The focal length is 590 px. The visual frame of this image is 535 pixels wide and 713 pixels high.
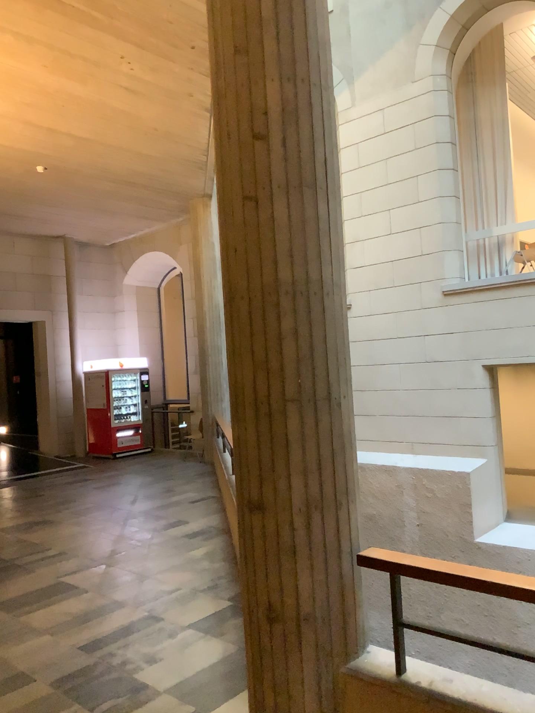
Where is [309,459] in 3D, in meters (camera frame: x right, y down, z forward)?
(0.17, 0.44, 2.36)

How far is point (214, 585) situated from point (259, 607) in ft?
7.54

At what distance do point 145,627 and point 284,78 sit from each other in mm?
3374

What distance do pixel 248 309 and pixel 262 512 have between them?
827 mm

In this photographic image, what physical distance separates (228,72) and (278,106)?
26cm

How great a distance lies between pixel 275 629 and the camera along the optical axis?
93.3 inches

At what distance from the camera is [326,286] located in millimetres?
2406

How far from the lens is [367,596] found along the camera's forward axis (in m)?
2.53

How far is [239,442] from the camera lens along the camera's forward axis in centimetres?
249

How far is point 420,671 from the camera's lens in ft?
7.35

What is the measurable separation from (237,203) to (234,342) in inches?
22.6

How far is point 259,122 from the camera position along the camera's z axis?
240 centimetres

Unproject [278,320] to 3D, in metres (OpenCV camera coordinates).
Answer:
(0.05, -0.11, 2.37)

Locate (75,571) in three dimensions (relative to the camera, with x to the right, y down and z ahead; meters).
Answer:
(-1.60, 1.87, 4.98)

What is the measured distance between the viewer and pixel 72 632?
3852mm

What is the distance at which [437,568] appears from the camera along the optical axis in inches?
84.5

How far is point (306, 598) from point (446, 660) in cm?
60

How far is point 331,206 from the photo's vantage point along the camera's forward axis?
2459 mm
